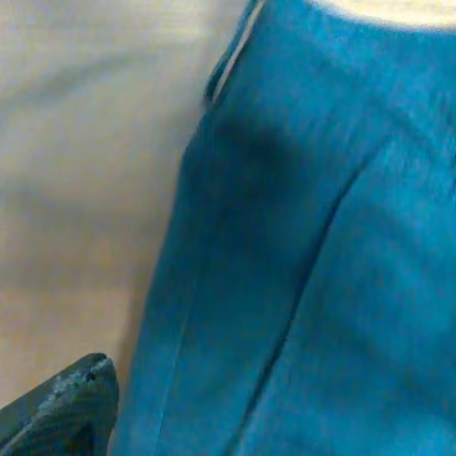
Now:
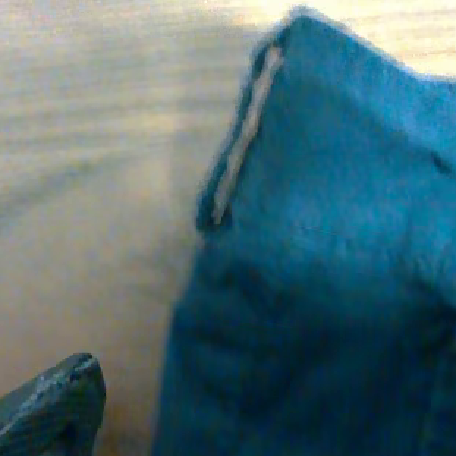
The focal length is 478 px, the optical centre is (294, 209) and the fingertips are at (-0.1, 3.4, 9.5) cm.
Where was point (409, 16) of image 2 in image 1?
out of view
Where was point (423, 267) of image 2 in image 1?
[336, 144]
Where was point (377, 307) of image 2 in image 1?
[305, 165]
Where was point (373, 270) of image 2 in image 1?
[305, 141]
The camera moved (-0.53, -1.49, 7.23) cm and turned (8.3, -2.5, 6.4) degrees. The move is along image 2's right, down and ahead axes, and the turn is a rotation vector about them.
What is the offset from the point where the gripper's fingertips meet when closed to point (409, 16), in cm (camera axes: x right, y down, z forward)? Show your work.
Match in image 1: out of view, so can't triangulate
Depth ≈ 16.4 cm
Right of the camera = (x − centre x) × depth / focal length = (409 − 294) × 16.4 / 478 = 3.9 cm
Down from the camera = (y − centre y) × depth / focal length = (16 − 209) × 16.4 / 478 = -6.6 cm
Offset = (right, down, depth) − fingertips = (3.9, -6.6, 16.4) − (-0.1, 3.4, 9.5) = (4.0, -10.0, 6.9) cm
Between the fingers? no
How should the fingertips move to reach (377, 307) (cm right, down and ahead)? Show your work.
Match in image 1: (305, 165)
Lens distortion: small
Without the rotation = (305, 165) rotated by (-8.3, 2.5, -6.4) degrees = (325, 232)
Disparity in y = 232 − 307 = -75 px
Pixels from centre = 232 − 209 = 23 px
Depth = (focal length × move down − pixels from centre × move ahead) / disparity = (478 × (-1.49) − 23 × 7.23) / (-75) = (-712.22 − 166.29) / (-75) = -878.51 / (-75) = 11.7 cm
Right of the camera = (x − centre x) × depth / focal length = (377 − 294) × 11.7 / 478 = 2.0 cm
Down from the camera = (y − centre y) × depth / focal length = (307 − 209) × 11.7 / 478 = 2.4 cm
Offset = (right, down, depth) − fingertips = (2.0, 2.4, 11.7) − (-0.1, 3.4, 9.5) = (2.1, -1.0, 2.2) cm
Between the fingers? no
